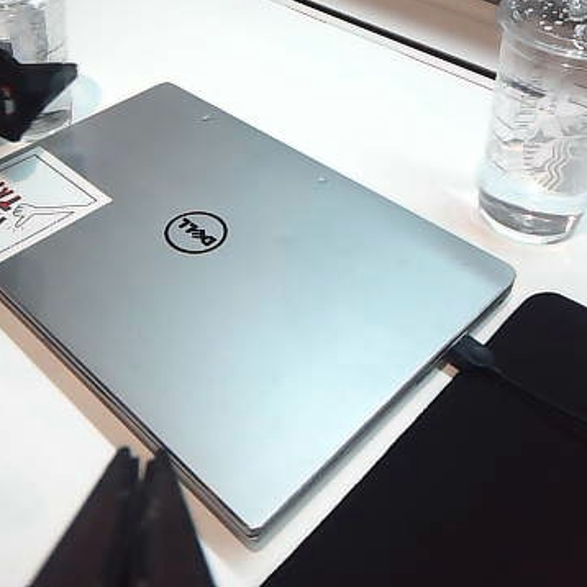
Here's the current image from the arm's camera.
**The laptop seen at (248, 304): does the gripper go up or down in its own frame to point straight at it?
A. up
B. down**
B

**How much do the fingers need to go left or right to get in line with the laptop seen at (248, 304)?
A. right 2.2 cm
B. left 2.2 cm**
A

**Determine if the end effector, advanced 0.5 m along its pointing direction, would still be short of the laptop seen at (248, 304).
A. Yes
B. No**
B

